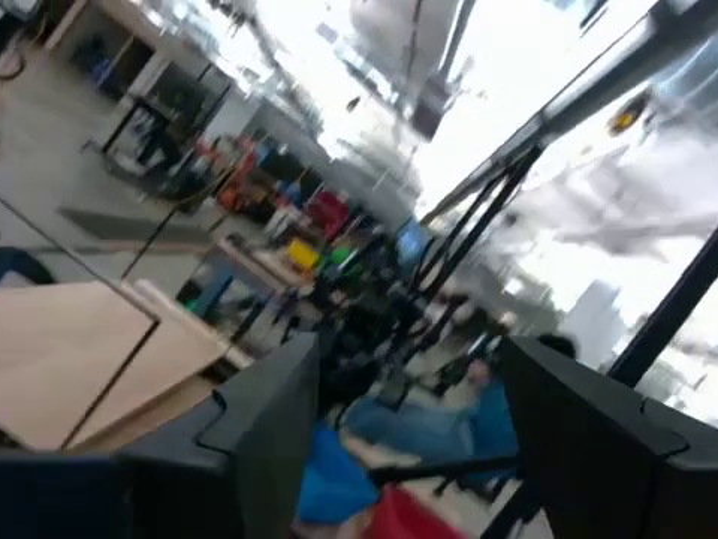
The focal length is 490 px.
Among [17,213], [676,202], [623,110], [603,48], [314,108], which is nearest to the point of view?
[603,48]

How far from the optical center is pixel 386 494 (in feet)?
2.256

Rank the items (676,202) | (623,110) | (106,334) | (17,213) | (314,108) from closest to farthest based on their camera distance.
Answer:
1. (106,334)
2. (623,110)
3. (676,202)
4. (17,213)
5. (314,108)

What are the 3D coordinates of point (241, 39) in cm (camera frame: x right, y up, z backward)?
(-98.6, 193.4, -411.7)

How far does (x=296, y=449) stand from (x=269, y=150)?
423.5 centimetres

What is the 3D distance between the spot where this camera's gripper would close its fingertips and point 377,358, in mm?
545

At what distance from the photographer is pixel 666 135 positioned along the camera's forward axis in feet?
7.674

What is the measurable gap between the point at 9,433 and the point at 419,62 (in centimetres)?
348.8

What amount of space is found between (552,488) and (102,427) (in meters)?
0.462

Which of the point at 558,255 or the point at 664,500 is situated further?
the point at 558,255

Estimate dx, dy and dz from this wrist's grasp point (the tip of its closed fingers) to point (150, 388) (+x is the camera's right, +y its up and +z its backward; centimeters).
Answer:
(-24.6, -11.3, -43.6)

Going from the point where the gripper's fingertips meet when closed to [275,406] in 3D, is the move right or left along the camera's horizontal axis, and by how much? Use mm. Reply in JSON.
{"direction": "left", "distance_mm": 26}

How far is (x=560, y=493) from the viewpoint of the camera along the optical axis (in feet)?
0.260

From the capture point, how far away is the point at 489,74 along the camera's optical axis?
9.635 feet

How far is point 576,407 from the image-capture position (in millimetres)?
74

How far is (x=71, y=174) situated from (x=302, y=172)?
6.047 ft

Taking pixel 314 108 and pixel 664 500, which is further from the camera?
pixel 314 108

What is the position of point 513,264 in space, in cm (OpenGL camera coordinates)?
(108.9, 3.6, -336.6)

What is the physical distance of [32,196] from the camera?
319.9 centimetres

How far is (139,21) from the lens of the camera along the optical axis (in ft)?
13.815

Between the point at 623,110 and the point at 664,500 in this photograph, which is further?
the point at 623,110

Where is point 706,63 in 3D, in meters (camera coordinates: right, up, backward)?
(1.363, 0.806, -1.837)

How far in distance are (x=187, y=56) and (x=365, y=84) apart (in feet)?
5.109

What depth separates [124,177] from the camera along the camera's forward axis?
14.585ft

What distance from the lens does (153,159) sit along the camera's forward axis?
4.248 meters

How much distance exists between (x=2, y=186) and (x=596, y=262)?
3.850 m

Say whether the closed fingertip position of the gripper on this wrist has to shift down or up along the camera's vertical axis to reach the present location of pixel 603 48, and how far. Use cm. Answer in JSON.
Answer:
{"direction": "up", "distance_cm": 93.9}
